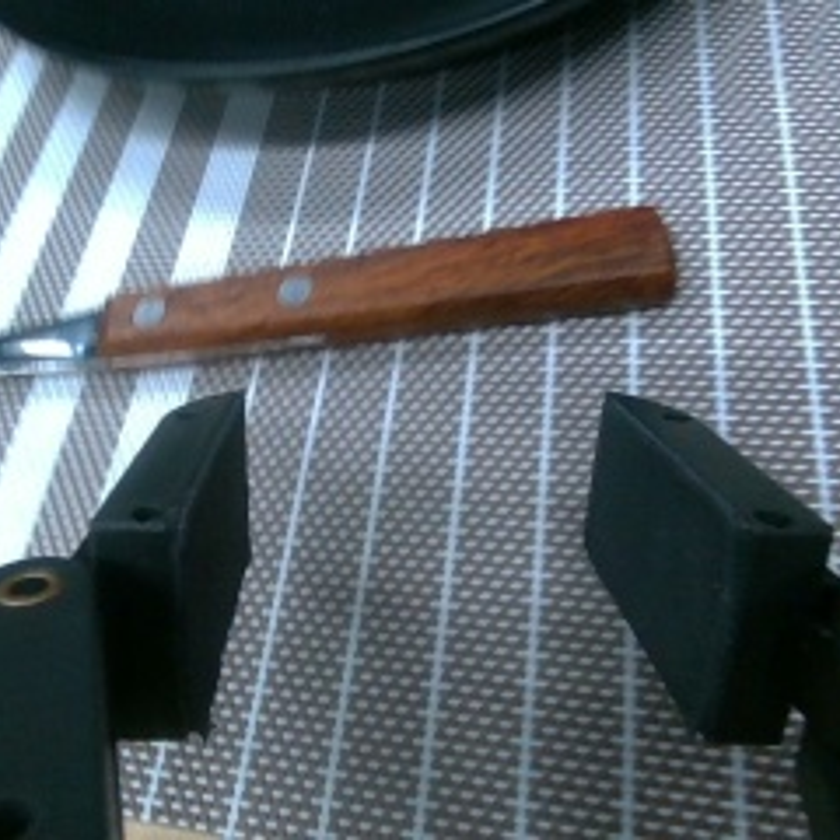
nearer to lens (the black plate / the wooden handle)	the wooden handle
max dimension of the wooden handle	10 centimeters
